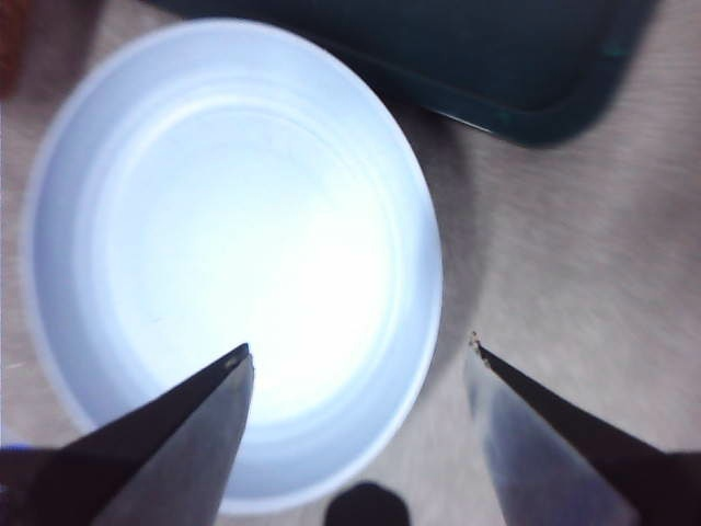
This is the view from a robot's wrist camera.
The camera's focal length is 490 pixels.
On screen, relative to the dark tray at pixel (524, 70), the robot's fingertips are lower.
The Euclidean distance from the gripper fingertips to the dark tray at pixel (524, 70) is 125 millimeters.
